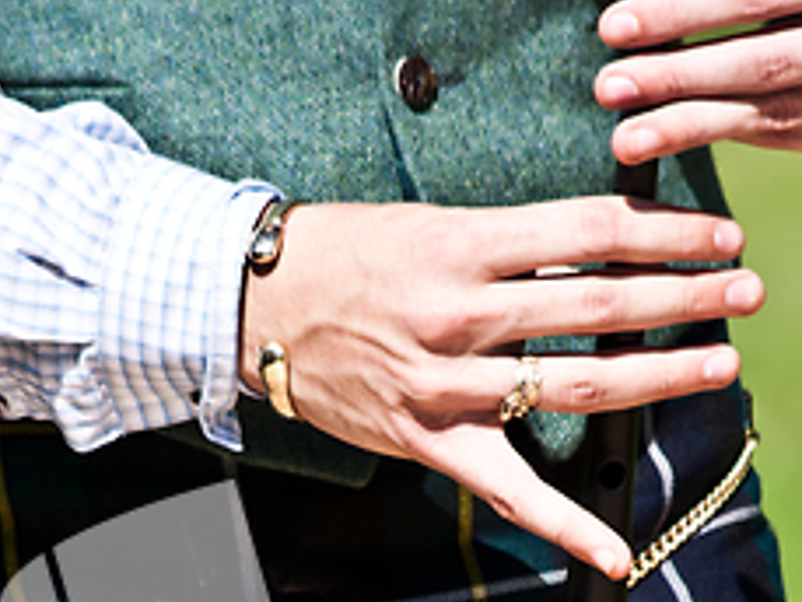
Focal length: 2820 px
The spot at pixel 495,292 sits 0.89 metres from the camera.
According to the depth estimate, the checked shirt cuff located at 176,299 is 0.91 metres from the camera.
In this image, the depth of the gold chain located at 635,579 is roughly 1.05 metres.
